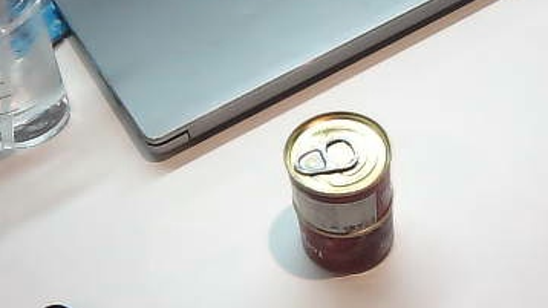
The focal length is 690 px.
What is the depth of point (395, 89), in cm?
47.8
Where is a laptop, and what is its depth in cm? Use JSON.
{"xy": [218, 22], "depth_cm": 53.3}
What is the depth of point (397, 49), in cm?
51.0
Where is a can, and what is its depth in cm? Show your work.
Location: (337, 155)
Edge pixels: (329, 114), (360, 270)
Span in the image = √((360 − 329)² + (270 − 114)²) = 159 px
Real span ≈ 8.7 cm
Depth = focal length × real span / span in the image = 690 × 8.7 / 159 = 37.8 cm
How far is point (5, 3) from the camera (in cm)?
44.2
